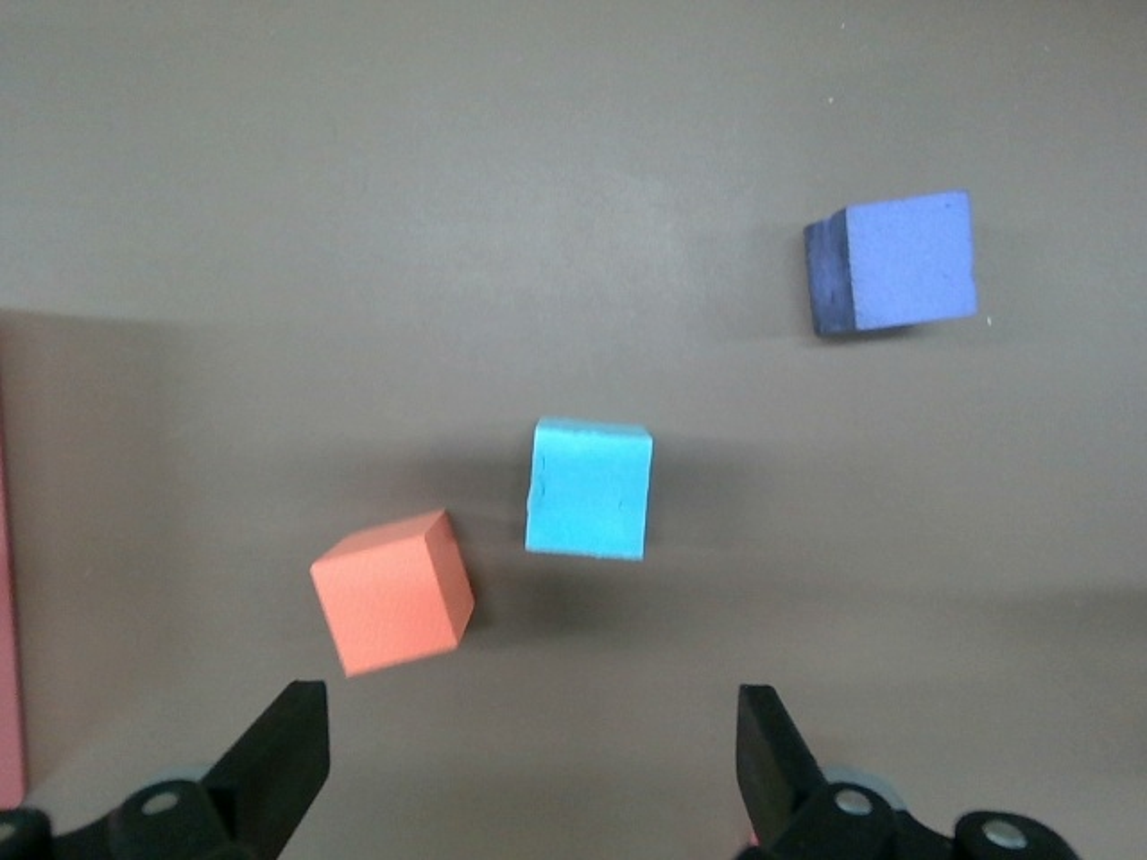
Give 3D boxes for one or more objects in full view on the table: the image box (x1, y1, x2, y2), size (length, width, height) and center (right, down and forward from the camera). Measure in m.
- blue cube: [805, 190, 977, 335], [0.062, 0.059, 0.061], [0.157, -0.082, 0.354] m
- orange cube: [312, 511, 475, 677], [0.065, 0.065, 0.060], [-0.092, 0.081, 0.373] m

